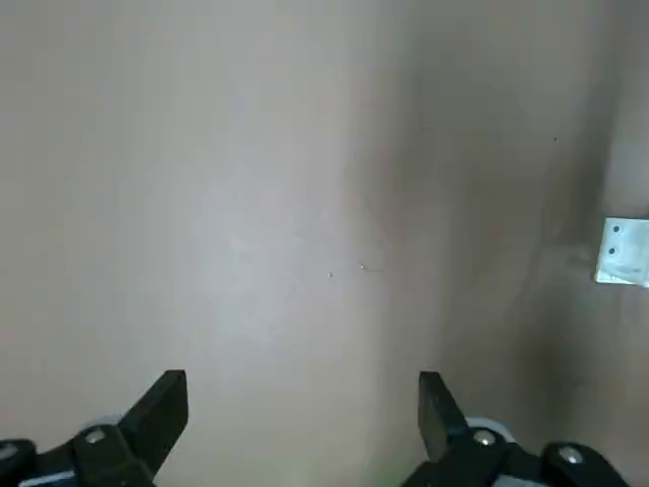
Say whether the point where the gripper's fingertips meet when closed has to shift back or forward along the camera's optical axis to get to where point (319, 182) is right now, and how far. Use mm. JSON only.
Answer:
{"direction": "forward", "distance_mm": 417}

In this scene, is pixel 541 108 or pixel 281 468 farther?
pixel 281 468

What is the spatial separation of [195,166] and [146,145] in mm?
74

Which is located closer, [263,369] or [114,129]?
[114,129]

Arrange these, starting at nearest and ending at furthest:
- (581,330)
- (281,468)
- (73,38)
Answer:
(73,38) → (581,330) → (281,468)

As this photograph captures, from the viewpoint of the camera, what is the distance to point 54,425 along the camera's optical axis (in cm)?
65.1

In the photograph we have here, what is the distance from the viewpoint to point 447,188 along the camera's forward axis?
1.890ft

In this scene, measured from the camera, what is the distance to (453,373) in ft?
2.092

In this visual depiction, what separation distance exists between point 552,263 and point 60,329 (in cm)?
77.4

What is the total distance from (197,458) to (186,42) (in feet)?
2.145

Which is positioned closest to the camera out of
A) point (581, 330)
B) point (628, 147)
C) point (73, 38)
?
point (73, 38)

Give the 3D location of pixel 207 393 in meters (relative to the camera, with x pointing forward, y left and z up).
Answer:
(0.641, 0.195, -0.236)

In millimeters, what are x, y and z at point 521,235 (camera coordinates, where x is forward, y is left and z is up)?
(591, -295, 20)

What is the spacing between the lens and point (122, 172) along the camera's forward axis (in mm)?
567

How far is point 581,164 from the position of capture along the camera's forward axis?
1.871 ft

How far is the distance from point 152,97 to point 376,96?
0.313 meters

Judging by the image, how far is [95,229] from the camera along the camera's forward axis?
1.916 feet

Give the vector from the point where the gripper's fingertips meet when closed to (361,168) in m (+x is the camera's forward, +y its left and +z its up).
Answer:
(0.413, -0.059, 0.166)

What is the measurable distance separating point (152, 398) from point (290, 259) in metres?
0.478

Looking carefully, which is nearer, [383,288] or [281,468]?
[383,288]

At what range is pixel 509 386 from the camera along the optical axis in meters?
0.643

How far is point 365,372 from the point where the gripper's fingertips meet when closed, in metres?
0.508

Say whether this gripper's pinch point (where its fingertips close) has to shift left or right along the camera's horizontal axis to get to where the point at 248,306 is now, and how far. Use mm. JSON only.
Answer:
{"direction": "left", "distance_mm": 112}

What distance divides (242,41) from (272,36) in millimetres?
41

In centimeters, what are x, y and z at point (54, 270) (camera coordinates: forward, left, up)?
(59.6, 41.6, -3.3)

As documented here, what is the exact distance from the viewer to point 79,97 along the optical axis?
1.788 ft

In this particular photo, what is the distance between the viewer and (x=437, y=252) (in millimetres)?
596
